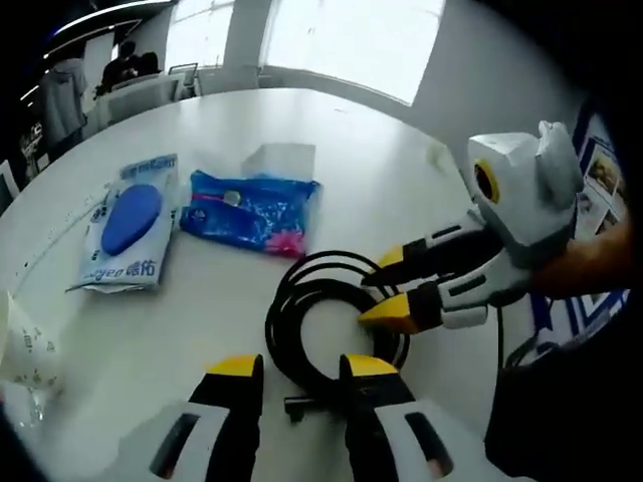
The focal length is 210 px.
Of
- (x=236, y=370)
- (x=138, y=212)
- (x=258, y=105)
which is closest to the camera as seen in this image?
(x=236, y=370)

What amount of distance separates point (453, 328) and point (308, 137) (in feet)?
1.348

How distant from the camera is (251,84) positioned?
1.062 metres

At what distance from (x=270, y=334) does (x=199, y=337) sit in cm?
5.6

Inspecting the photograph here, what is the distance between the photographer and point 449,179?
1.402 feet

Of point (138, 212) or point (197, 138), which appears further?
point (197, 138)

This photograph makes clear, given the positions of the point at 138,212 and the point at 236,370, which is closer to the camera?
the point at 236,370

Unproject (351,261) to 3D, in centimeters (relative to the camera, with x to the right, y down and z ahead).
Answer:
(3.9, 0.6, 20.7)

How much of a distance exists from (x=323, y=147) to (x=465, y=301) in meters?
0.356

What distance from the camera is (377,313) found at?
149mm

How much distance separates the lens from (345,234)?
229 millimetres

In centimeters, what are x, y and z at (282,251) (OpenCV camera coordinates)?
(-2.6, -0.3, 19.1)

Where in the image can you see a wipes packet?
(126, 230)

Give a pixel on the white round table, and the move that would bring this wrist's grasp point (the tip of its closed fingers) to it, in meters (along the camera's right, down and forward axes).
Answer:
(332, 141), offset (0.045, -0.286, 0.270)

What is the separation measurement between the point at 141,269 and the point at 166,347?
67 mm

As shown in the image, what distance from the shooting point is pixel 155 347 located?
121mm

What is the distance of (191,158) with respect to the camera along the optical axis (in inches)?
11.11

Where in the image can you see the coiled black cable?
(332, 326)

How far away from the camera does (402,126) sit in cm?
67.8

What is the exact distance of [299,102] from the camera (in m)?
0.599
